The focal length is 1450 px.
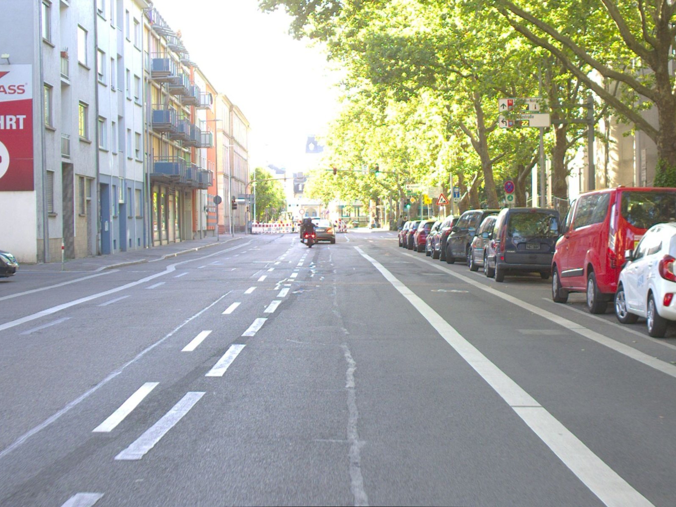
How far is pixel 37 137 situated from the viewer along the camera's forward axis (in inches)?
1825

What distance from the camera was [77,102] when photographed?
2091 inches

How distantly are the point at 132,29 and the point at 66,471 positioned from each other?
5838cm

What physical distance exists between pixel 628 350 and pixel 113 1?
4870 centimetres

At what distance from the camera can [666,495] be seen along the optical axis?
308 inches

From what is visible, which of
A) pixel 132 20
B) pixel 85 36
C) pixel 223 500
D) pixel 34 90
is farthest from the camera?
pixel 132 20

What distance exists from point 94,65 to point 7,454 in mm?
47227

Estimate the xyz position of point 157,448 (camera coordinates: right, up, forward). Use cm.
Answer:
(-115, -124, 923)

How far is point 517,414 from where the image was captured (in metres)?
10.8

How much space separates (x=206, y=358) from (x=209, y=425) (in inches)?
170

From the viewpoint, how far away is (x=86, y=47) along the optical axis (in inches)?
2100

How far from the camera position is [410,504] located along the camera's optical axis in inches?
297

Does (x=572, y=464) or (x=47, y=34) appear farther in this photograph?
(x=47, y=34)

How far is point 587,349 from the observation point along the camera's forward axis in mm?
15782

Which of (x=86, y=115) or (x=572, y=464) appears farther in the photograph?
(x=86, y=115)

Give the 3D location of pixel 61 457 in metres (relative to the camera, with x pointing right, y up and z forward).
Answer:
(-1.71, -1.25, 8.91)

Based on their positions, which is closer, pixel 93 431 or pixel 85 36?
pixel 93 431

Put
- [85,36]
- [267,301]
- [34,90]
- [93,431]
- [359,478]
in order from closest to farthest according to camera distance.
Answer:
[359,478] → [93,431] → [267,301] → [34,90] → [85,36]

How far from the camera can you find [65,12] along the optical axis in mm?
49488

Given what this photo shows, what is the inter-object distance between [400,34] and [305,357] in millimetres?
39537

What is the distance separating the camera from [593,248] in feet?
78.4

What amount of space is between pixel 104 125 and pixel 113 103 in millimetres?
2974

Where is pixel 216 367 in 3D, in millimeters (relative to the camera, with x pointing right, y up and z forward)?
(-1151, -1078, 13726)
